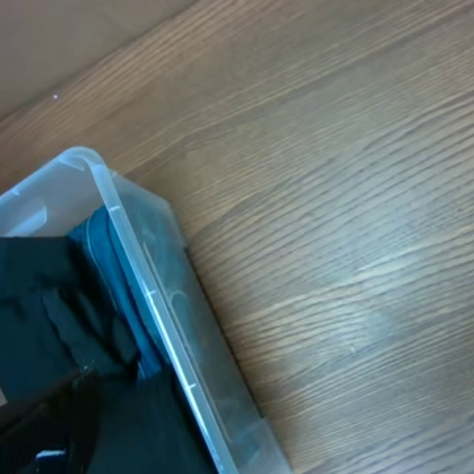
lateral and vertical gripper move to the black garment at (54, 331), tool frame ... left: 23.1 centimeters and down: 17.4 centimeters
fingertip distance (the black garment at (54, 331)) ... 38.2 centimeters
